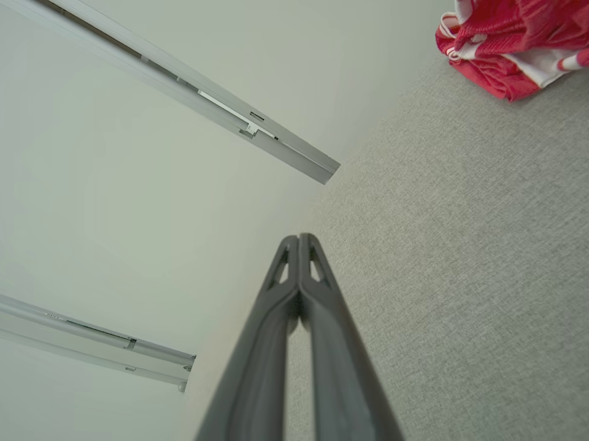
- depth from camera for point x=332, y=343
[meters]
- 0.067 m
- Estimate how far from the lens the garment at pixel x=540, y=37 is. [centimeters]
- 16.6 cm
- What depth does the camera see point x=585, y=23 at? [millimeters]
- 153 mm
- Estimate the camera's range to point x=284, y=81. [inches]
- 25.9 in
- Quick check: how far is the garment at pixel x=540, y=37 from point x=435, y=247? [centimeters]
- 14.2 cm
